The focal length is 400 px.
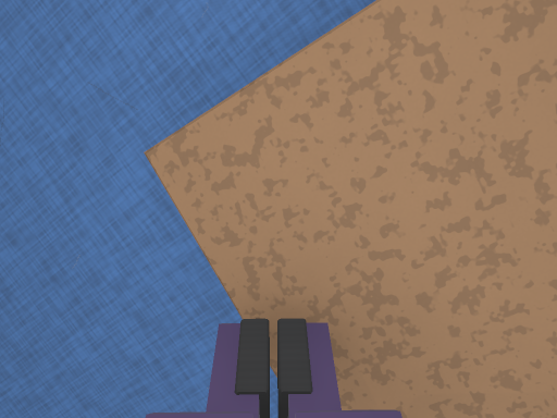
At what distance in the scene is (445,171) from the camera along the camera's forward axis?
0.320ft

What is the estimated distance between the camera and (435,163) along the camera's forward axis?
0.10 m

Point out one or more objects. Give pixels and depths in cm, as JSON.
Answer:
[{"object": "box", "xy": [395, 203], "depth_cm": 10.1}]

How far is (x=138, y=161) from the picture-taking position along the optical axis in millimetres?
156

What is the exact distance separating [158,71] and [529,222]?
0.423 ft

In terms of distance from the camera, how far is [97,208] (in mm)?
163

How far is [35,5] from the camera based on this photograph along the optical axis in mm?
153

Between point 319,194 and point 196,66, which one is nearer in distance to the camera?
point 319,194

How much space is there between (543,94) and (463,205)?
0.098ft

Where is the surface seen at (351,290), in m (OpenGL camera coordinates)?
(0.020, -0.022, -0.107)

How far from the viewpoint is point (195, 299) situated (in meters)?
0.16

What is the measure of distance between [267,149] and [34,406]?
0.18 meters

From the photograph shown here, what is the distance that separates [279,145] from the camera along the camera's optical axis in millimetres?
104

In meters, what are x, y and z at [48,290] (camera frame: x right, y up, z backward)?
(-0.100, -0.035, -0.175)

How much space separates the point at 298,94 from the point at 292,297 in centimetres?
5.4

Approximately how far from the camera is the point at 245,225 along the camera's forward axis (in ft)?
0.36

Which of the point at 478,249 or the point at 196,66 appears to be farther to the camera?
the point at 196,66

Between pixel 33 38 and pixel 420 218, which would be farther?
pixel 33 38
